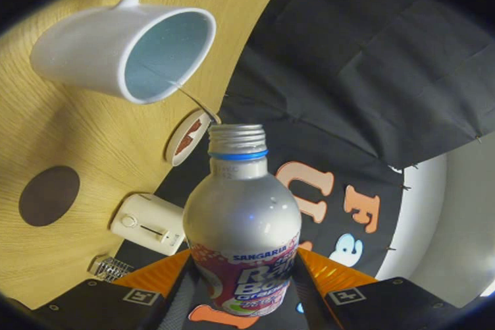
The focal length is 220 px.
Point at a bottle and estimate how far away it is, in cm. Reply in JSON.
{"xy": [241, 209], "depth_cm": 9.3}
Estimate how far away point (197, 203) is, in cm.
10.2
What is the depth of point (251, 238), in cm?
9.1
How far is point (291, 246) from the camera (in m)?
0.104
